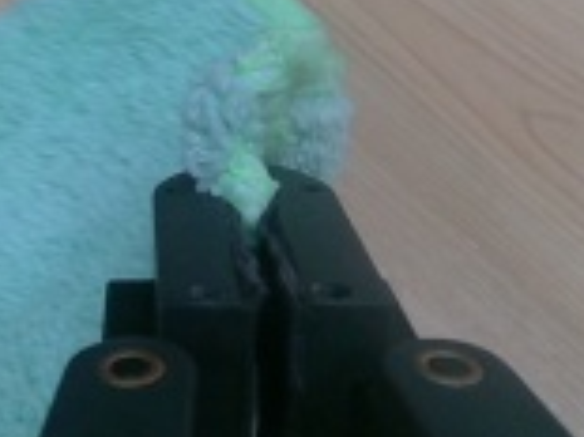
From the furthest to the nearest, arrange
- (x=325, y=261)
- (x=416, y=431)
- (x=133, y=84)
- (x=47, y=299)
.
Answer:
(x=133, y=84) > (x=47, y=299) > (x=325, y=261) > (x=416, y=431)

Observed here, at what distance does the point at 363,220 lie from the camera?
0.18 meters

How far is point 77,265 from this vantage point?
0.17 meters

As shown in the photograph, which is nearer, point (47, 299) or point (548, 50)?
point (47, 299)

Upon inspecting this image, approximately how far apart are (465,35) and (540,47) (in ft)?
0.06

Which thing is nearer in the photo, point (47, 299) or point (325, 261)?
point (325, 261)

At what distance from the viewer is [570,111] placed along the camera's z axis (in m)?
0.19

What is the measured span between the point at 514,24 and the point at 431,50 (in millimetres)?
21

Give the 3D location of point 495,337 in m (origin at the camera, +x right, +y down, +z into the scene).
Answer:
(0.038, 0.023, 0.167)

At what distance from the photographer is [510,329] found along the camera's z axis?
16.8 cm

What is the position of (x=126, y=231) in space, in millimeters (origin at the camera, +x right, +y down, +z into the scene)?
(-35, 3, 170)

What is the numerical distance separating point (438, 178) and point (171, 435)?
0.13 metres

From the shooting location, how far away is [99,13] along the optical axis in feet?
0.64

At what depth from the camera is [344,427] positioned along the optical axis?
80 mm

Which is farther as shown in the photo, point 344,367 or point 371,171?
point 371,171

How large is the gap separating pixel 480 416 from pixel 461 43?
0.14 meters

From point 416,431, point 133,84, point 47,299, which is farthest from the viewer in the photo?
point 133,84

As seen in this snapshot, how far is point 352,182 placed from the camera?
181 millimetres

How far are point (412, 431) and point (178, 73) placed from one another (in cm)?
13.4

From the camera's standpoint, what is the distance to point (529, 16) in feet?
0.67

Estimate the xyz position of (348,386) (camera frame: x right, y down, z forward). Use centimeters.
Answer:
(0.5, 1.6, 8.0)

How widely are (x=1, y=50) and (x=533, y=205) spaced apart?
12.6 cm

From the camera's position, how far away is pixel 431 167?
0.602ft
